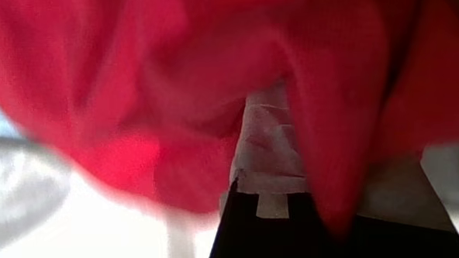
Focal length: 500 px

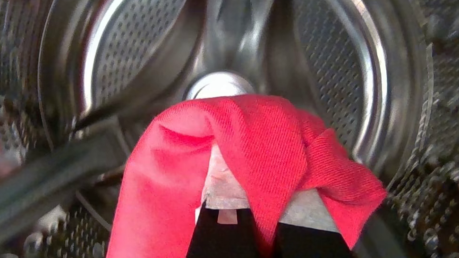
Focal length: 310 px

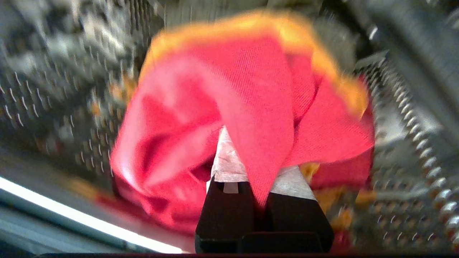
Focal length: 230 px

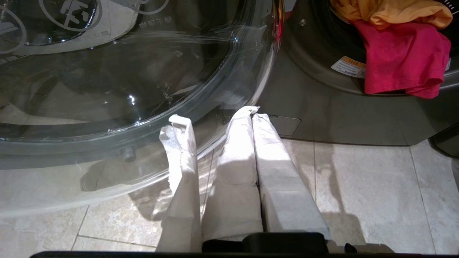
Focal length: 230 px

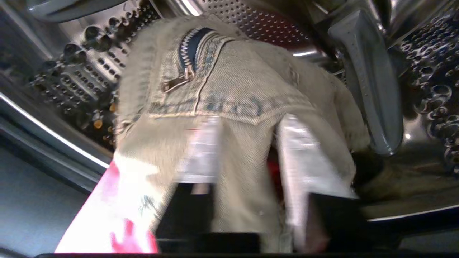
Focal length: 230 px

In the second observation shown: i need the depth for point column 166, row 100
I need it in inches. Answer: Point column 166, row 100 sits 21 inches from the camera.
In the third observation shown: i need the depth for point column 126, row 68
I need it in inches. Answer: The camera sees point column 126, row 68 at a depth of 12 inches.
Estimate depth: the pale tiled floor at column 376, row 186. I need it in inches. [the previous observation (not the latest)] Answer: The pale tiled floor at column 376, row 186 appears at a camera distance of 29 inches.
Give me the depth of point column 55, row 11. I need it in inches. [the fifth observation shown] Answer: The distance between the lens and point column 55, row 11 is 12 inches.
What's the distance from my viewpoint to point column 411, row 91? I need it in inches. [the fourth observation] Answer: The distance from the camera to point column 411, row 91 is 19 inches.
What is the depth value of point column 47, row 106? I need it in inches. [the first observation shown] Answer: The camera's distance to point column 47, row 106 comes out to 6 inches.
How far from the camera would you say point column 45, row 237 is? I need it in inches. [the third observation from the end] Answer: The estimated depth of point column 45, row 237 from the camera is 5 inches.
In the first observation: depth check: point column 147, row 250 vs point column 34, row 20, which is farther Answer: Looking at point column 147, row 250 and point column 34, row 20, the one further back is point column 147, row 250.
